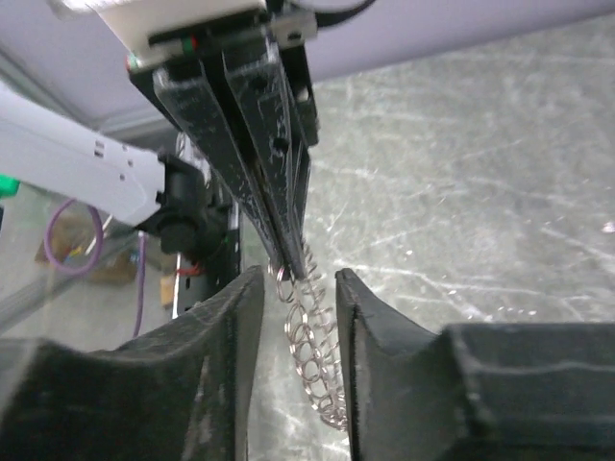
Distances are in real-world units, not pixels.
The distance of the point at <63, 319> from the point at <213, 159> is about 19.7 inches.
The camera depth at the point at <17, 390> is 1.3 inches.
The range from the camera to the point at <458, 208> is 18.5 inches.
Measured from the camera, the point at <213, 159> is 6.9 inches away.
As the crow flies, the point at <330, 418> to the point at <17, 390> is 16.2 inches.
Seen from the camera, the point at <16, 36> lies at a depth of 21.0 inches.
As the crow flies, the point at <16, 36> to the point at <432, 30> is 24.1 inches.
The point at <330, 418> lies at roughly 15.6 inches from the camera.
